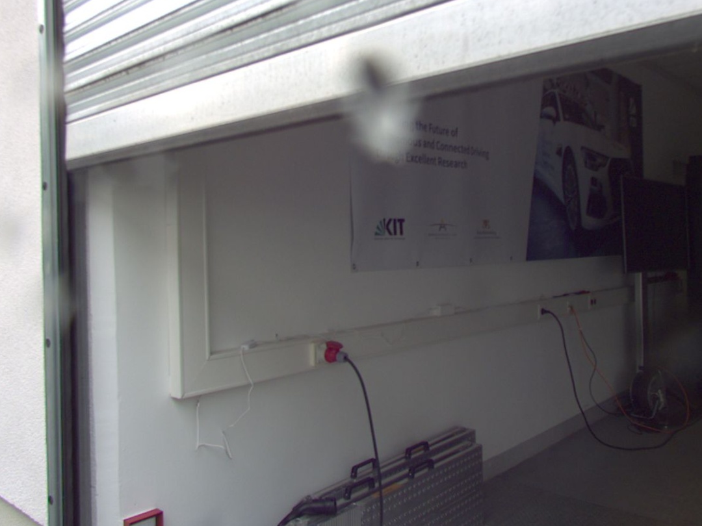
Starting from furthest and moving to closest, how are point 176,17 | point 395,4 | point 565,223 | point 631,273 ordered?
point 631,273 → point 565,223 → point 176,17 → point 395,4

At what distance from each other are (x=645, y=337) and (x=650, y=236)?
1111mm

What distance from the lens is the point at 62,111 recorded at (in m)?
1.85

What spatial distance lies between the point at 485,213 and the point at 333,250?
1.27 m

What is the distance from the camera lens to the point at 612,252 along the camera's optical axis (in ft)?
17.3

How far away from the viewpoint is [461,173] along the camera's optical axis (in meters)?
1.01

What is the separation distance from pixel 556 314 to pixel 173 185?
2.92 m

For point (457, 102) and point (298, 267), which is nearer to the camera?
point (457, 102)

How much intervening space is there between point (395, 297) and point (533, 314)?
1.33 m

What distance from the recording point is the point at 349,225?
2941 millimetres

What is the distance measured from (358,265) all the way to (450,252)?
0.73 meters

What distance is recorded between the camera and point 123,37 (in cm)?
160

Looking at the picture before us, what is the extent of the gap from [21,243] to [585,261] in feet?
13.1

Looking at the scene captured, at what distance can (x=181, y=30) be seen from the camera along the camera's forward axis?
4.83 feet

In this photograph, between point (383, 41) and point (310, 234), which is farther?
point (310, 234)

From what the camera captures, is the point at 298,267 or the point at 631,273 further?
the point at 631,273

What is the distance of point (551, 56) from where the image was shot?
4.40 ft

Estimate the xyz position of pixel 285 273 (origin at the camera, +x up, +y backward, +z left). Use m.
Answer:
(-0.04, -2.63, 0.27)

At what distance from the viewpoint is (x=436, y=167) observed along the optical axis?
3.44ft

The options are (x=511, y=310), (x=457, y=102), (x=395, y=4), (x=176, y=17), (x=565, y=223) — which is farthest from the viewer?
(x=565, y=223)

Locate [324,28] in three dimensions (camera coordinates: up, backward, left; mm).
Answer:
(483, -1356, 56)

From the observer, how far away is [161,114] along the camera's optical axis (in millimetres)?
1577

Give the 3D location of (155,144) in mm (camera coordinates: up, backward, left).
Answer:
(301, -1660, 511)
